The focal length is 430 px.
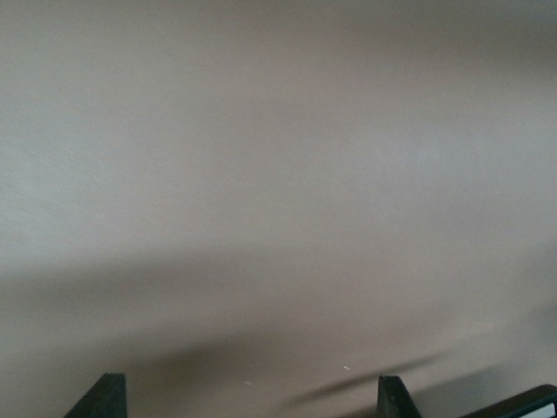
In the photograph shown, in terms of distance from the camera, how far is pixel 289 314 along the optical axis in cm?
36.4

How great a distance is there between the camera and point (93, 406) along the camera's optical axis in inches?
4.88

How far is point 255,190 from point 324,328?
0.139 m

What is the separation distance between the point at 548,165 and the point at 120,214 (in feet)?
1.668

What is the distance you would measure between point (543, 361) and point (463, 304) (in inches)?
6.42

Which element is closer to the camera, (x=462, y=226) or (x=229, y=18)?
(x=229, y=18)

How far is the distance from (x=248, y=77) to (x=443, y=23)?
241mm

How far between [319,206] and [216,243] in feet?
0.327

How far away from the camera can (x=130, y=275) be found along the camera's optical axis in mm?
308

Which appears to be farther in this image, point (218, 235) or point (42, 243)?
point (218, 235)

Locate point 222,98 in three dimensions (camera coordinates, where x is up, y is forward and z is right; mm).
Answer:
(88, 343, -45)

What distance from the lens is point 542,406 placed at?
30.9 cm

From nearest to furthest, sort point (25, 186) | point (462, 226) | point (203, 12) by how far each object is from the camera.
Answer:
point (25, 186) → point (203, 12) → point (462, 226)

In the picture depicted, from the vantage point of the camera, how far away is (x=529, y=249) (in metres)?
0.511

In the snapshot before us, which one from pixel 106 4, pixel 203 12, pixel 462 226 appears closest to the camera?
pixel 106 4

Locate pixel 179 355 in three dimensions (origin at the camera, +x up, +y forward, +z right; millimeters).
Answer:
(-112, 322, -76)

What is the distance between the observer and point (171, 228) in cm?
32.2

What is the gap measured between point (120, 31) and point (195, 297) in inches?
7.99

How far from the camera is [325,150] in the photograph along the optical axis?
38.6cm

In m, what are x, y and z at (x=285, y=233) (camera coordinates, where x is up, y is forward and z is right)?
(-0.021, 0.364, 0.006)

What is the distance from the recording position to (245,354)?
346 mm

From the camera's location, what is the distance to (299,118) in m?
0.374

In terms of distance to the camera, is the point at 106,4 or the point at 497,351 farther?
the point at 497,351
